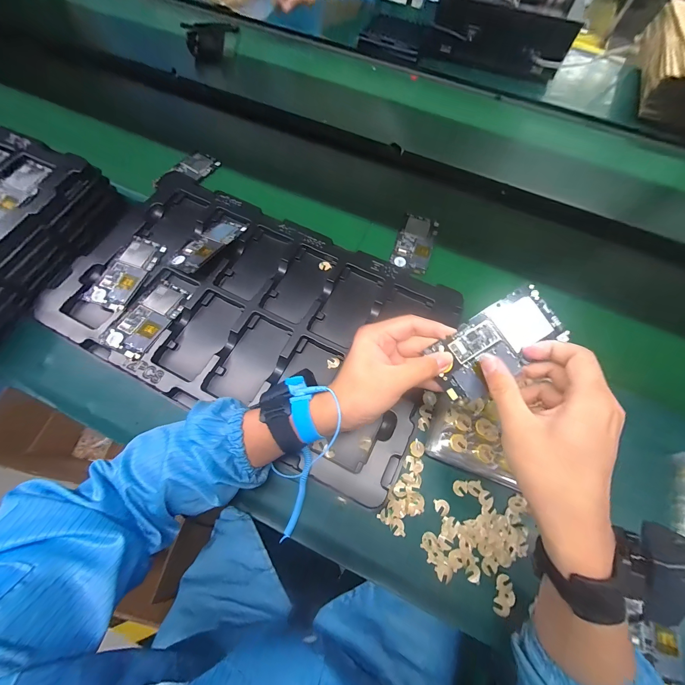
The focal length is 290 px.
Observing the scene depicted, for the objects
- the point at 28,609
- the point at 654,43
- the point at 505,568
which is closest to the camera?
the point at 28,609

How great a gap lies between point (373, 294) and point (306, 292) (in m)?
0.106

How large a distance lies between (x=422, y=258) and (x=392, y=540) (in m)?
0.419

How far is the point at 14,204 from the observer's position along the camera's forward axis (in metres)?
0.417

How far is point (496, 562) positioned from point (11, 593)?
0.434 metres

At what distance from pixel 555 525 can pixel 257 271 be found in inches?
17.85

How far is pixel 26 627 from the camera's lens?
18.9cm

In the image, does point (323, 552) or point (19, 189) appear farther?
point (19, 189)

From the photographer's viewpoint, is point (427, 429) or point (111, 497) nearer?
point (111, 497)

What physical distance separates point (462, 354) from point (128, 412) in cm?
43.6

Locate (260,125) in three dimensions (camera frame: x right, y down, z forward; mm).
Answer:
(-204, -538, 721)

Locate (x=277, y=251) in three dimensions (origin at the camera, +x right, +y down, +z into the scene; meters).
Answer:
(-0.107, -0.150, 0.477)

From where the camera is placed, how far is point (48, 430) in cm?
84.7

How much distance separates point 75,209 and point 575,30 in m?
1.070

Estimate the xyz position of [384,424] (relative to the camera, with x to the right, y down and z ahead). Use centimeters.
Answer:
(5.5, 10.9, 38.7)

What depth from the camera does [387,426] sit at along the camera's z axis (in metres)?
0.383

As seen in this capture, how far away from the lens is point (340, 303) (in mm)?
457

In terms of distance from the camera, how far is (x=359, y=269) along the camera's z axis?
468 millimetres

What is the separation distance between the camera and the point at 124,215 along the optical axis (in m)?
0.479

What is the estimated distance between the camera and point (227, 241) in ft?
1.531

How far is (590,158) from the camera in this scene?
710 millimetres

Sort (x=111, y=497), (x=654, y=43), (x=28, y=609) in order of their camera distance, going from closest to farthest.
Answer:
1. (x=28, y=609)
2. (x=111, y=497)
3. (x=654, y=43)

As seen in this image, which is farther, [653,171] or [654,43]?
[654,43]
